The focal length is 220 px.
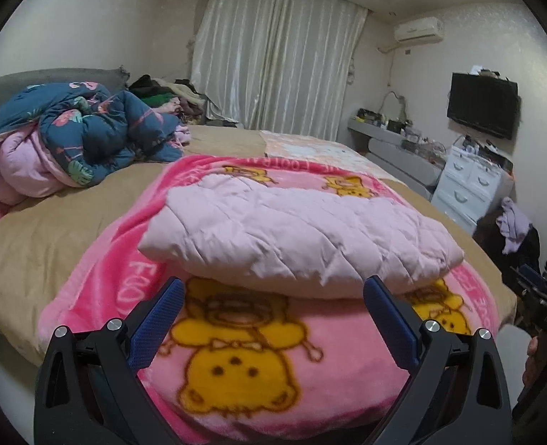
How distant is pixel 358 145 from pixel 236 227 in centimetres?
316.1

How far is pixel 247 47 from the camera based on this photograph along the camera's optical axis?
214.6 cm

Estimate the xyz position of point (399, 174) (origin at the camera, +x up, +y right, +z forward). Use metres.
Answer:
(0.458, 1.230, 1.859)

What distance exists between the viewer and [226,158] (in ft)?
2.795

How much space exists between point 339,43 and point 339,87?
682mm

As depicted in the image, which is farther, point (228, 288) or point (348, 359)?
point (228, 288)

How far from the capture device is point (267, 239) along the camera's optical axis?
0.278m

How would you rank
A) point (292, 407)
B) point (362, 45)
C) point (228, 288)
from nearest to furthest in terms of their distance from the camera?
point (292, 407) → point (228, 288) → point (362, 45)

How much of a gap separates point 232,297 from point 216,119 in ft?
8.992

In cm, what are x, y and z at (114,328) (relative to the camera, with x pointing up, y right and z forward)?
(-4.1, -6.1, 6.1)

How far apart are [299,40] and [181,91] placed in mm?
1655

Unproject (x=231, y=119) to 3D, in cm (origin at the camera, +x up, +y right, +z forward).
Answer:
(134.0, -55.4, 262.7)

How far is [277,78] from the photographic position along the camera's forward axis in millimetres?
2418

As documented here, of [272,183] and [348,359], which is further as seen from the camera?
[272,183]

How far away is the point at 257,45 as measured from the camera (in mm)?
2126

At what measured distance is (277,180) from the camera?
2.569 feet

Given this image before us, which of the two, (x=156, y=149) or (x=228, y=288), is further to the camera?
(x=156, y=149)

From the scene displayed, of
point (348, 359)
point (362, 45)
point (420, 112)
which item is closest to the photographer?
point (348, 359)

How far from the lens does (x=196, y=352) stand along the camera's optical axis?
23.2cm

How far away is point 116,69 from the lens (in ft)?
4.354

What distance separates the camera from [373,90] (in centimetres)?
261.7

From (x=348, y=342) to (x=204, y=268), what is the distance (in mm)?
225

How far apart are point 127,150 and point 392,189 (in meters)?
1.196
